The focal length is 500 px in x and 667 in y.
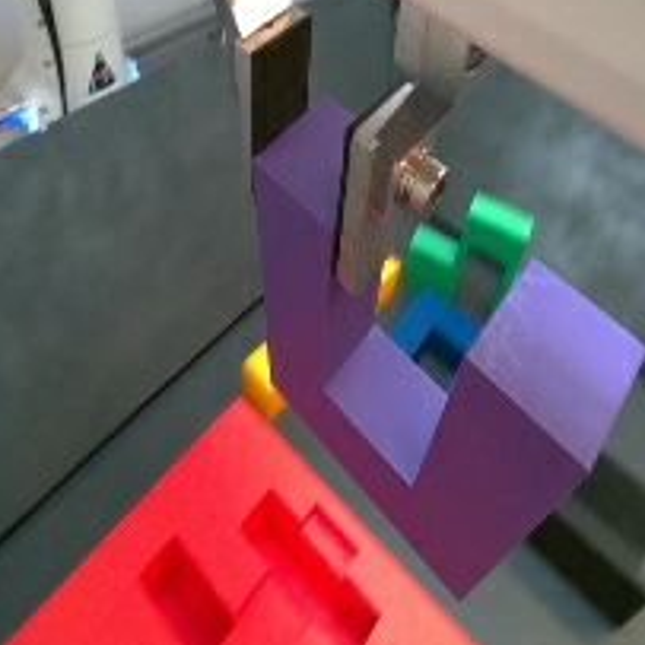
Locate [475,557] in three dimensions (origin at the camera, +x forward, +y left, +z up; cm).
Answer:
(16.4, -4.9, -5.7)

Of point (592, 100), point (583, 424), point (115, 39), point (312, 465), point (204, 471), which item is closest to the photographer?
point (592, 100)

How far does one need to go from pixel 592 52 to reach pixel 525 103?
629 millimetres

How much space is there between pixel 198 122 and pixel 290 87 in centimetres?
39.2

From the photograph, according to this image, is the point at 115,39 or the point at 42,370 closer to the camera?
the point at 42,370

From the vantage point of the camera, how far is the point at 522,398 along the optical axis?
0.113 meters

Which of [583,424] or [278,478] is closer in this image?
[583,424]

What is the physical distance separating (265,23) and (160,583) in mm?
332

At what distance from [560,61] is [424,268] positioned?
0.512 meters

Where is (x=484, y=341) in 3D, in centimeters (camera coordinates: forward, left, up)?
(11.9, -3.7, -0.3)

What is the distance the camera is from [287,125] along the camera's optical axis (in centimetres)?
14.8

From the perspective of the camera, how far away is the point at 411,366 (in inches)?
7.50

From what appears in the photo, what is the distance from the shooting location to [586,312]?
0.404 ft

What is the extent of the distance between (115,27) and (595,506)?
24.45 inches

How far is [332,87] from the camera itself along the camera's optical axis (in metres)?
0.621

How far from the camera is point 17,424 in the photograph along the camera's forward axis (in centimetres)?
38.6

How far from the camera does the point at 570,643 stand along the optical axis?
0.400 metres

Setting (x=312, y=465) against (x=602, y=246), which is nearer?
(x=312, y=465)

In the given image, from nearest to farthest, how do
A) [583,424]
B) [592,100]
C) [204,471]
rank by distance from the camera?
[592,100], [583,424], [204,471]

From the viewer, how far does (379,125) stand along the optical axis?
0.112 metres

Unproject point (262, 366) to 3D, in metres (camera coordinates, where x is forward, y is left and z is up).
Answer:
(0.457, 0.056, -0.031)

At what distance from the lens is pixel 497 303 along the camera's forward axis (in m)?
0.558

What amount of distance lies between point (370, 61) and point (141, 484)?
49.5 centimetres
